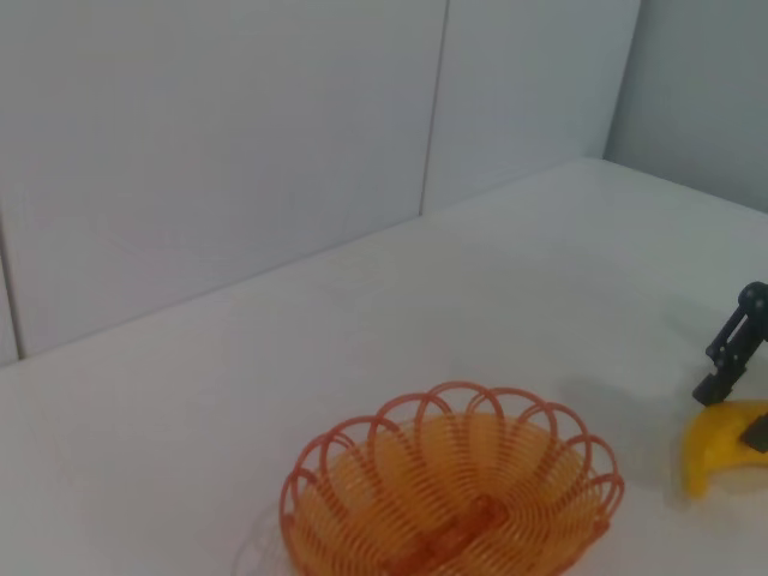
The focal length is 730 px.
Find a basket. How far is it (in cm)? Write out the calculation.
Position in the image: (457, 487)
Endpoints: (288, 478), (621, 478)
Size in pixels = 621 - 288 = 333 px
Physical size ≈ 15.7 cm
Depth = focal length · physical size / size in pixels = 730 · 15.7 / 333 = 34.4 cm
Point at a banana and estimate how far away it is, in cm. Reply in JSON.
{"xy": [717, 447], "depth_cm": 42.6}
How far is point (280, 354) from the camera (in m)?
0.51
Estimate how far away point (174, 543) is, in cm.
35.9
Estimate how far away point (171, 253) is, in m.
0.52
